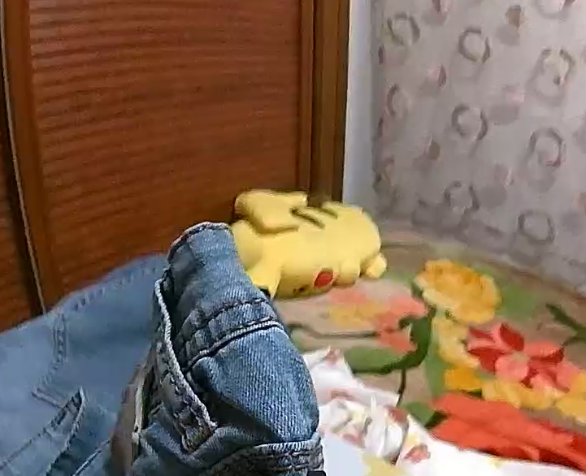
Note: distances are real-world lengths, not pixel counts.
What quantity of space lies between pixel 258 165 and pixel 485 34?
1221 mm

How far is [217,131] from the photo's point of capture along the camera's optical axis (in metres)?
1.018

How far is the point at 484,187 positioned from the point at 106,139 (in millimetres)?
1547

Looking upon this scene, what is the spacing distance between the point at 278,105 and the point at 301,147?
0.140 meters

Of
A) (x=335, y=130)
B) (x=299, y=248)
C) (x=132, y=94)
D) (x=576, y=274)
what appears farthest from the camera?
(x=576, y=274)

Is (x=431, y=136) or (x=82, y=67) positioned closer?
(x=82, y=67)

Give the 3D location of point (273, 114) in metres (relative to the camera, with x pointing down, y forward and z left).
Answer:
(-0.280, 1.145, 0.041)

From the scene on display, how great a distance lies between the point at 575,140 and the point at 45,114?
1692 mm

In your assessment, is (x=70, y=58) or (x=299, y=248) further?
(x=299, y=248)

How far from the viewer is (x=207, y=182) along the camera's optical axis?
3.371ft

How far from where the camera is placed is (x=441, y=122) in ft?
6.614

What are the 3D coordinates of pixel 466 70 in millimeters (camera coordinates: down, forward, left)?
(-685, 1887, -663)

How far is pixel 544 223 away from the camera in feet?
5.972

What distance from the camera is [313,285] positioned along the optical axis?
1.072m

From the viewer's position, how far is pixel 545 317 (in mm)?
1177

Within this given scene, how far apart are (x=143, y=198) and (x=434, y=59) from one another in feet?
4.902

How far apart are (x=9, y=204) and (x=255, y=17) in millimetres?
627

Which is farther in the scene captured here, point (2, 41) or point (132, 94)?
point (132, 94)

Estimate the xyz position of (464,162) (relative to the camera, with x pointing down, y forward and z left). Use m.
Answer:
(-0.323, 1.989, -0.672)

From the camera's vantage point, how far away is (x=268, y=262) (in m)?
1.027

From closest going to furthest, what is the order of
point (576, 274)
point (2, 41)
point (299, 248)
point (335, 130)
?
point (2, 41), point (299, 248), point (335, 130), point (576, 274)

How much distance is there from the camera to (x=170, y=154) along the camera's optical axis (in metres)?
0.931

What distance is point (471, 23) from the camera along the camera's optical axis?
181.9 cm
